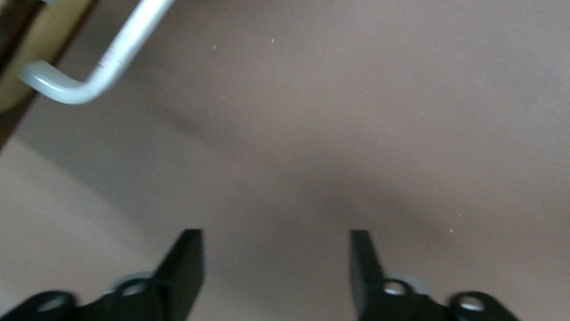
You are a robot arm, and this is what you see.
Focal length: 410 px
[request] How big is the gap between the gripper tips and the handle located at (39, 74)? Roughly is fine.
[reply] ~13 cm
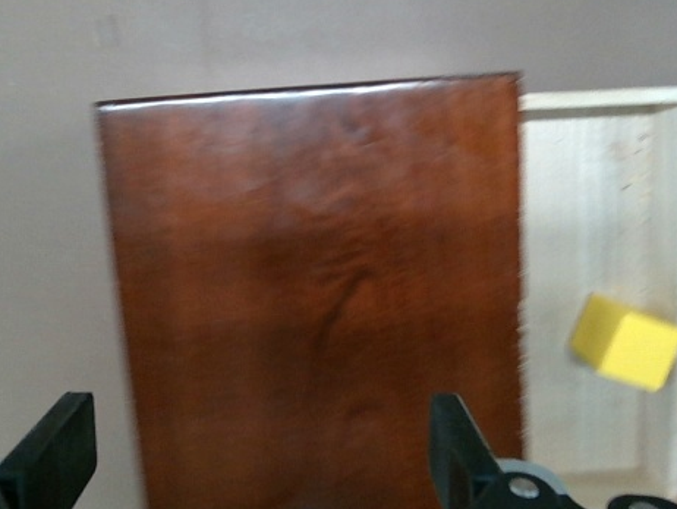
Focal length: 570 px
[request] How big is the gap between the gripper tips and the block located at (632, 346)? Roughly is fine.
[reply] ~35 cm
